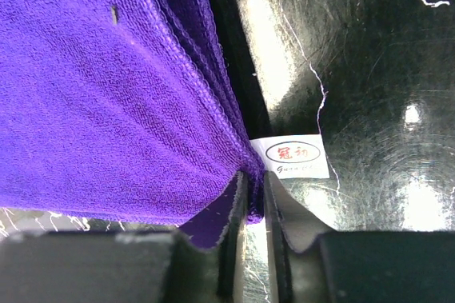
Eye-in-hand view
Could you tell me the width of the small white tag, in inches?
1.2 inches.

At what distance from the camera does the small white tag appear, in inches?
5.6 inches.

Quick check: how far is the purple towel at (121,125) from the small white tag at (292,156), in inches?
3.3 inches.

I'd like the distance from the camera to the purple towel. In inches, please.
6.0 inches.

